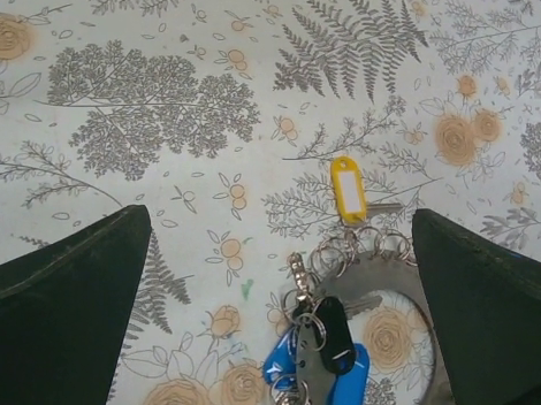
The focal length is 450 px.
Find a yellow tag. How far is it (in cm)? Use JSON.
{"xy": [344, 169], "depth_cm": 32.7}
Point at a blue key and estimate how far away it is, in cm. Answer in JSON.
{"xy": [350, 388], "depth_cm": 27.7}
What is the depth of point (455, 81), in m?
0.39
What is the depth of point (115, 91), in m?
0.28
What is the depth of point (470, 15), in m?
0.42
